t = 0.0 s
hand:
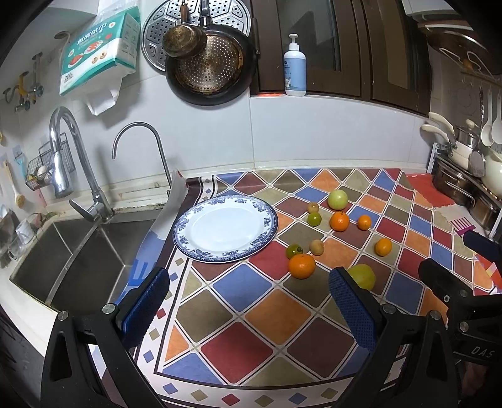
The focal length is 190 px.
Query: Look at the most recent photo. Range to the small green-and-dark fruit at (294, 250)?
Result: It's roughly 0.307 meters from the lens.
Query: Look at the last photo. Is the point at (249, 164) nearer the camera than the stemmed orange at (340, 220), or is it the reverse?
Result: Pretty sure it's the stemmed orange at (340, 220).
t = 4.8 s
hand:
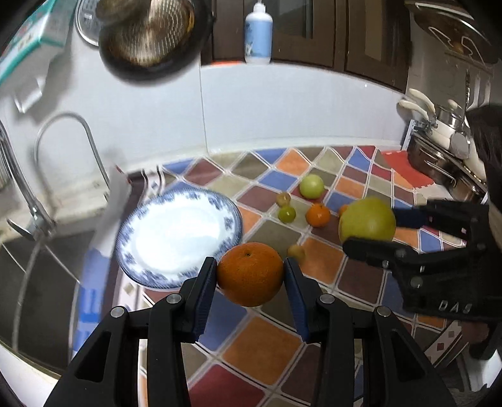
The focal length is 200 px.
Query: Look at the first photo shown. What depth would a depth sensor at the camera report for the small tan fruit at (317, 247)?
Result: I'd say 0.314 meters.
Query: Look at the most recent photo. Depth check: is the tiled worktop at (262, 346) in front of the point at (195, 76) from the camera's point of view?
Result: yes
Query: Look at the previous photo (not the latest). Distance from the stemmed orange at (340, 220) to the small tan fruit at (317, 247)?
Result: 0.087 meters
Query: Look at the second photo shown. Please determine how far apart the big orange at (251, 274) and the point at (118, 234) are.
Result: Looks like 0.305 meters.
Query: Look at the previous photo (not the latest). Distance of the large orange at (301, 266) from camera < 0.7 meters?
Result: yes
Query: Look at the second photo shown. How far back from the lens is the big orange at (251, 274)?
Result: 0.099 meters or so.
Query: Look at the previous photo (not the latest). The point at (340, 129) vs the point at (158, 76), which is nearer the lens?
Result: The point at (158, 76) is closer to the camera.
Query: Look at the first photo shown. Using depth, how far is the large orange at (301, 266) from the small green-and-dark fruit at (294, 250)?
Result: It's about 0.038 meters.
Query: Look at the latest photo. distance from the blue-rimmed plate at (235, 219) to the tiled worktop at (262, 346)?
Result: I'd say 0.201 meters.
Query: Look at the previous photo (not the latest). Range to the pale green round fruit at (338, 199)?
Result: Around 0.410 meters.
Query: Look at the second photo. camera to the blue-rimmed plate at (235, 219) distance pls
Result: Maybe 0.323 meters.
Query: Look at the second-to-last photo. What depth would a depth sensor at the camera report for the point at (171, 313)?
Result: Close to 0.246 meters.
